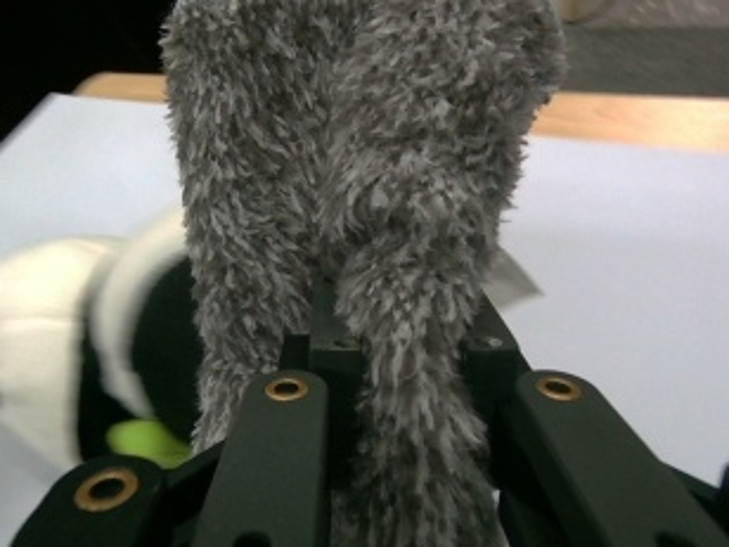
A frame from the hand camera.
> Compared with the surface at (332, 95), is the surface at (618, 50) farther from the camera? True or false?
True.
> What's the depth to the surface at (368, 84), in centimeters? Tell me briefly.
From the viewpoint of this photo, the surface at (368, 84) is 8.5 centimeters away.
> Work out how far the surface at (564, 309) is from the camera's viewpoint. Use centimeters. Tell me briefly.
Measured from the camera, the surface at (564, 309) is 27.9 centimeters away.
